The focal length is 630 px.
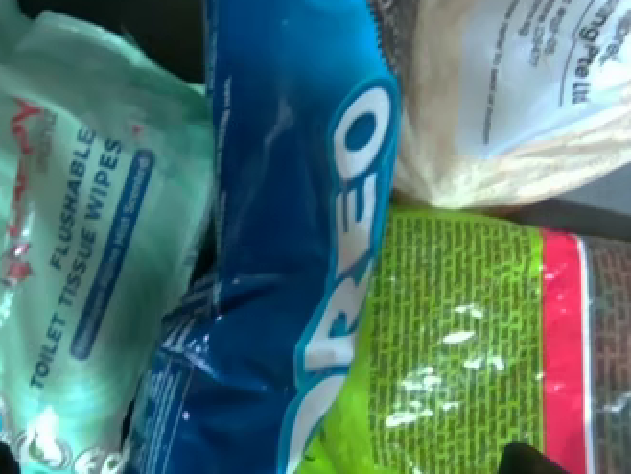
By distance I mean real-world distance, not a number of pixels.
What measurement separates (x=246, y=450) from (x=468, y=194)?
0.08 m

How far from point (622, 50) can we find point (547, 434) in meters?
0.08

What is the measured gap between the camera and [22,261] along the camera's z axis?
0.13 metres

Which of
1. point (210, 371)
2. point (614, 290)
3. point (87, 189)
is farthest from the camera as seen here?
point (614, 290)

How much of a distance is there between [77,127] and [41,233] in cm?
2.4

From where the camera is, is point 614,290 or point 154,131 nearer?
point 154,131

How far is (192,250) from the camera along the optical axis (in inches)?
5.32

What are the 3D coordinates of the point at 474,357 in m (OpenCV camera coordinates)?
(0.036, 0.028, 0.145)

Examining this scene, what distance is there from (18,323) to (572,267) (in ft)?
0.42

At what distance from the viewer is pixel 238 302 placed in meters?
0.10

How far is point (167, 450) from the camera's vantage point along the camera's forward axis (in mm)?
107

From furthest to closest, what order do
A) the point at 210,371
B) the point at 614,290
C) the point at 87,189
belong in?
the point at 614,290
the point at 87,189
the point at 210,371

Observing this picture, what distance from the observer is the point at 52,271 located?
132mm

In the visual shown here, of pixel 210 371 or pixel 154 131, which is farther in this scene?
pixel 154 131

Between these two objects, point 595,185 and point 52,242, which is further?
point 595,185

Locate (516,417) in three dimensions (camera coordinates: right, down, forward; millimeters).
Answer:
(45, 41, 145)

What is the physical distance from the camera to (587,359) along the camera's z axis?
0.15 m

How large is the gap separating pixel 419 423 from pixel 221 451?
5.4cm

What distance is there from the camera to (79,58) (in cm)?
13.5

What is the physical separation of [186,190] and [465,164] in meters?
0.06

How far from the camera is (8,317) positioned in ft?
0.44

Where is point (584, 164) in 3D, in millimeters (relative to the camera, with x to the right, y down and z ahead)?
(58, -16, 143)

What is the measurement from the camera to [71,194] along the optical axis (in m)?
0.13
